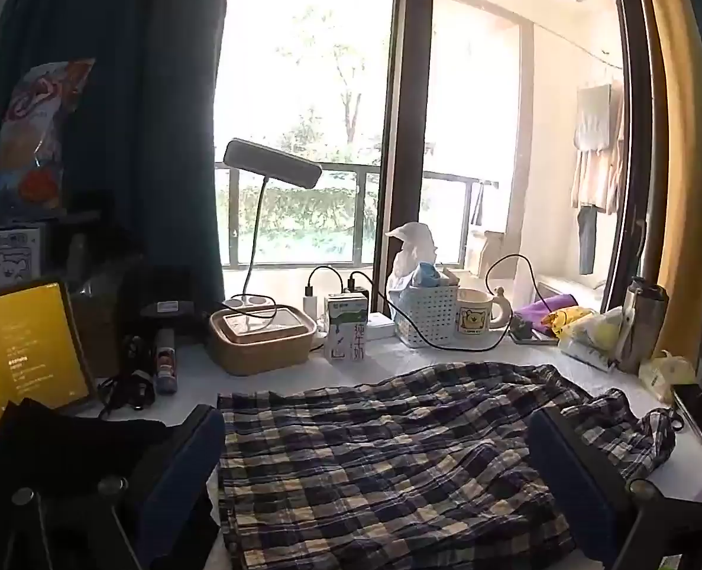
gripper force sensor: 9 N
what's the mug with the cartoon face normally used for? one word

Drinking

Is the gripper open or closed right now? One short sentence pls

The gripper is open.

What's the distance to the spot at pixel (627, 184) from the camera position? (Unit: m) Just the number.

0.889

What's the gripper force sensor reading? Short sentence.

The gripper force sensor reads 9 N.

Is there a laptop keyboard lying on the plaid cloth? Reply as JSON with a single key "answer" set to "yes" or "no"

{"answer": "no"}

